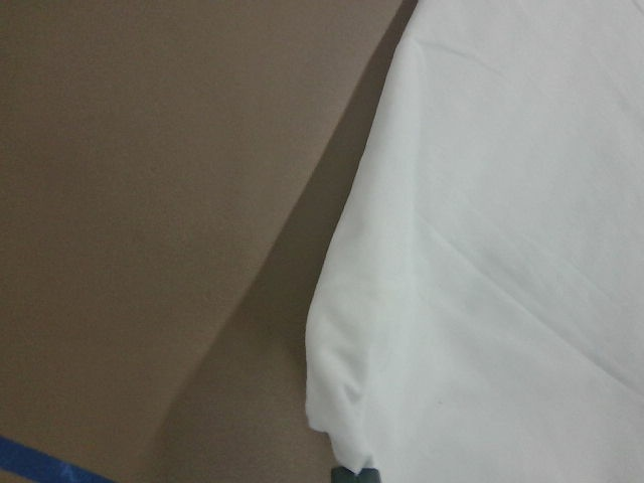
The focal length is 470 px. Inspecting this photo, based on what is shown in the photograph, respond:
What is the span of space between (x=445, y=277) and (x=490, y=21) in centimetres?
15.0

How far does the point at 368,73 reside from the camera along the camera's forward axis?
0.234 meters

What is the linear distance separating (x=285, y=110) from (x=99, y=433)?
0.154 m

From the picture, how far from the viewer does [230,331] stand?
0.198 meters

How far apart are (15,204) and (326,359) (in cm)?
12.7

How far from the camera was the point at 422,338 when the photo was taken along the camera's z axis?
231 millimetres

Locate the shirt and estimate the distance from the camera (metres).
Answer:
(503, 253), 0.259 metres

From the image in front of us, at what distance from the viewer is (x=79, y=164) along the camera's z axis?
0.180m

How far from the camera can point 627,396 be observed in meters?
0.290

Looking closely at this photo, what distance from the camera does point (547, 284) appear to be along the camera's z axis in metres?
0.271

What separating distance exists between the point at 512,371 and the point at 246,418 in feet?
0.481

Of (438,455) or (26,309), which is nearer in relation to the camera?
(26,309)

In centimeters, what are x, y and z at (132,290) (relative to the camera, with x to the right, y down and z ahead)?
(-7.5, 1.8, 18.4)

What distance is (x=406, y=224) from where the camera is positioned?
0.232 meters

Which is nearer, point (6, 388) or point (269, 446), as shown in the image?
point (6, 388)

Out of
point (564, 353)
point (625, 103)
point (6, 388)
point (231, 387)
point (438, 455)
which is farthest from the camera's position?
point (625, 103)

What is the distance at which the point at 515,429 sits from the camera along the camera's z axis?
0.252 m

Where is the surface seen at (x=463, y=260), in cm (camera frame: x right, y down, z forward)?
(7.4, 0.8, 24.7)
